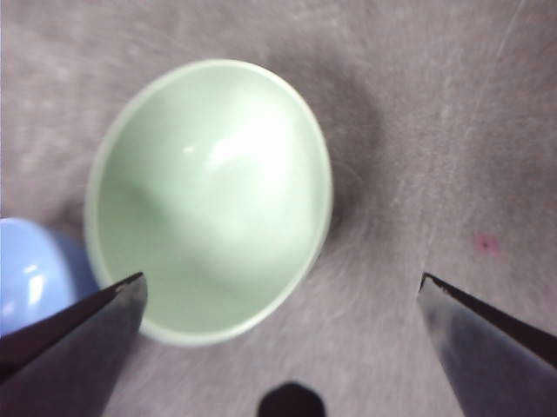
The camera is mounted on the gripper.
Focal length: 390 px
Question: After going 7.3 cm forward, am I still short of the green bowl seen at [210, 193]? (yes/no)
Answer: yes

Question: Left or right: where is the green bowl relative to the jaws?
Answer: Pretty sure it's left.

